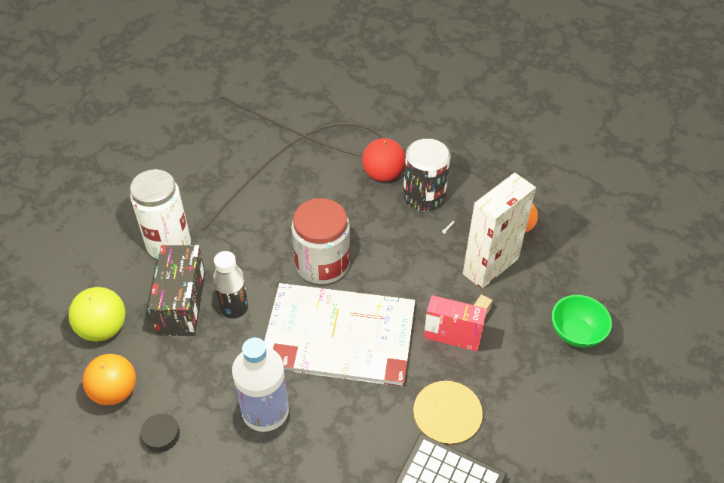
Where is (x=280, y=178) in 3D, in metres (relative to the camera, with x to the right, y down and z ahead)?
(-0.145, -0.113, 1.481)

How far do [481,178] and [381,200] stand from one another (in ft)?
0.617

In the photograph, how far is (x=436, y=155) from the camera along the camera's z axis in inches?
53.73

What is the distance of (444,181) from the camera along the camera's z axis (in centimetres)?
138.9

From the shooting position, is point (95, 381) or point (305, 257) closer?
point (95, 381)

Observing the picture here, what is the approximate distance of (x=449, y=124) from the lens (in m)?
1.571

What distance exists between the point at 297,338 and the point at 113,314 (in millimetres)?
274

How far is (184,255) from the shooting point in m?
1.280

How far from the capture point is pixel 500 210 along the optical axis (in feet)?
3.951

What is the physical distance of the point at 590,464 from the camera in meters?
1.146

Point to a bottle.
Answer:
(230,288)

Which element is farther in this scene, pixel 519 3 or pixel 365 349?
pixel 519 3

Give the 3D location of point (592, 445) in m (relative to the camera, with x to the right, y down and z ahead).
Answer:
(0.323, 0.286, 1.163)

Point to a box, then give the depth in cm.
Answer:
(498,229), 122.6 cm

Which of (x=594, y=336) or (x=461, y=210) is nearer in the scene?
(x=594, y=336)

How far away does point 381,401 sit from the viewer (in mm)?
1205

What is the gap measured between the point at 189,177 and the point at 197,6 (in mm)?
511

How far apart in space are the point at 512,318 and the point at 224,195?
1.773ft

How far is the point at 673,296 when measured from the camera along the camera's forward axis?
4.346ft
